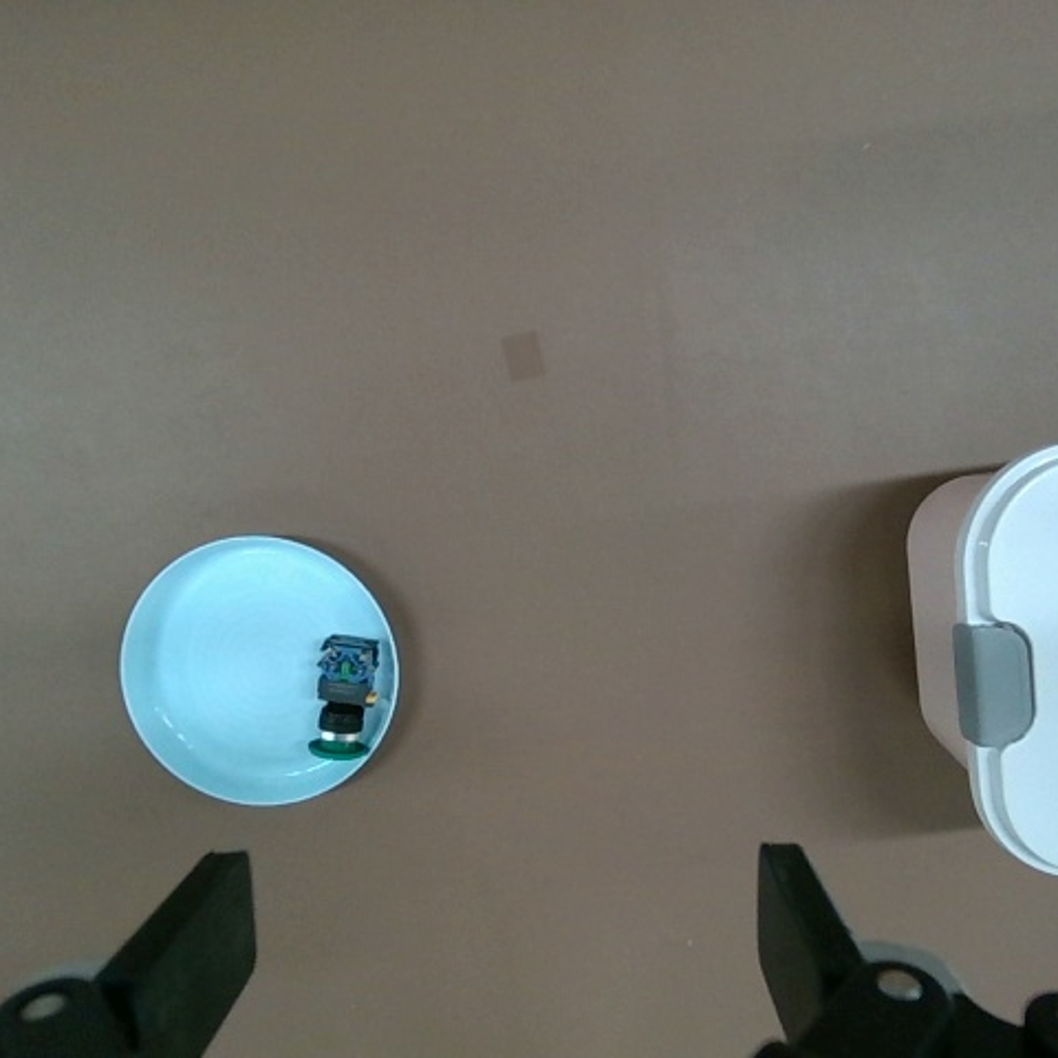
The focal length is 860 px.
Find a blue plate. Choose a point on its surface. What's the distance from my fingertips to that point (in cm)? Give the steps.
Where the fingertips would meet: pixel (511, 861), depth ≈ 16.4 cm
Blue plate: pixel (232, 622), depth ≈ 58.3 cm
Forward = object depth − fingertip depth = 58.3 − 16.4 = 41.9 cm
Right of the fingertips ≈ -21.7 cm
Down from the fingertips ≈ -0.5 cm
Total distance = √(forward² + right² + down²) = √(41.9² + (-21.7)² + (-0.5)²) = 47.2 cm
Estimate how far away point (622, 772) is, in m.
0.604
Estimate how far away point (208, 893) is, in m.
0.131
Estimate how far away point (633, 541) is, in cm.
58.6
